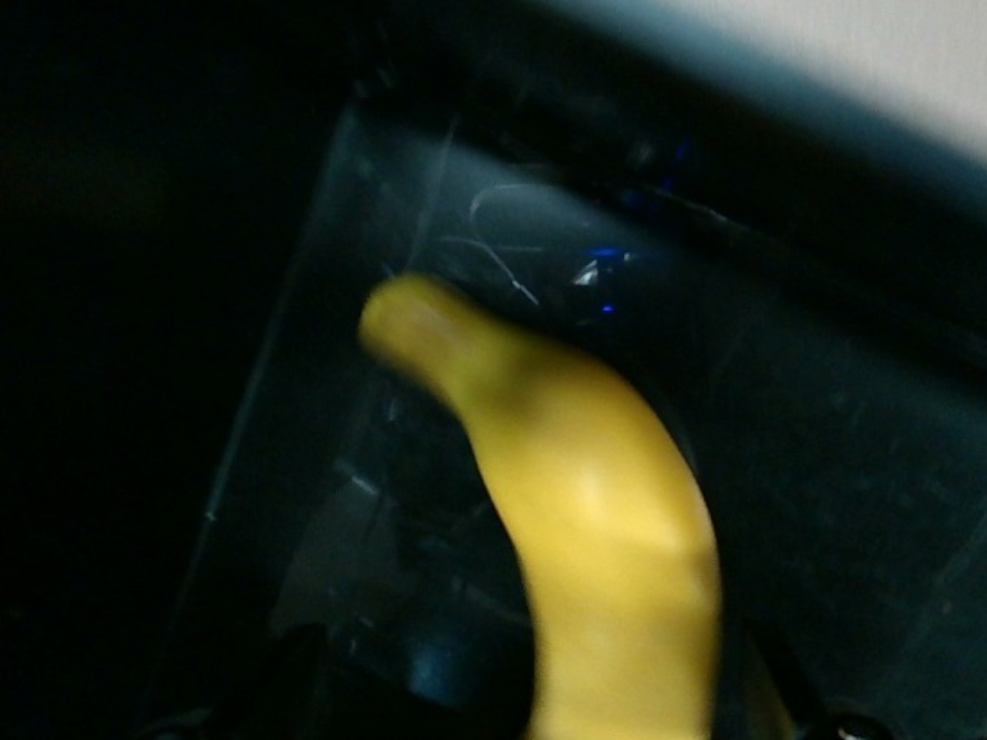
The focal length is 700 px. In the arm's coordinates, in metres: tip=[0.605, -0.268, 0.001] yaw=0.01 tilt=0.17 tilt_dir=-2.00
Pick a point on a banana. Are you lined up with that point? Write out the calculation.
Banana: pixel (590, 486)
Going straight down, the gripper lands at: (539, 636)
Gap right in the picture: about 0.016 m
Gap up in the picture: about 0.054 m
Picture right, in the arm's axes = (cos(yaw), sin(yaw)) = (cos(0.01), sin(0.01)) = (1.000, 0.010)
Picture up, in the arm's axes = (-sin(yaw), cos(yaw)) = (-0.010, 1.000)
Move = gap right * picture right + gap up * picture up = 0.016 * (1.000, 0.010) + 0.054 * (-0.010, 1.000) = (0.015, 0.054) m
New position = tip + move = (0.605, -0.268) + (0.015, 0.054) = (0.620, -0.214) m
Length of the move = sqrt(0.015^2 + 0.054^2) = 0.056 m
Lined up (within 0.02 m)? 0.056 >= 0.02, so no
